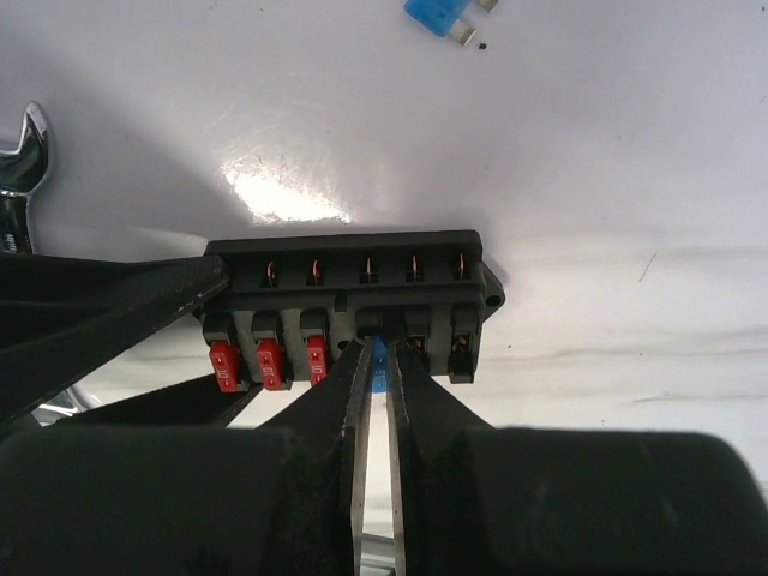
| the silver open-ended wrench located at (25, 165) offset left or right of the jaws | 0.102 m to the left. |
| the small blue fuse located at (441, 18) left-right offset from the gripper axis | 0.019 m to the right. |
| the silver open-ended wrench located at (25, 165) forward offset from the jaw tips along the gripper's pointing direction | 0.035 m. |
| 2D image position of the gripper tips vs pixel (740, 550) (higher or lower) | Higher. |
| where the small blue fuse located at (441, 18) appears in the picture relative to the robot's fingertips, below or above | Above. |
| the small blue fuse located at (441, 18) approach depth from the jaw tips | 0.047 m. |
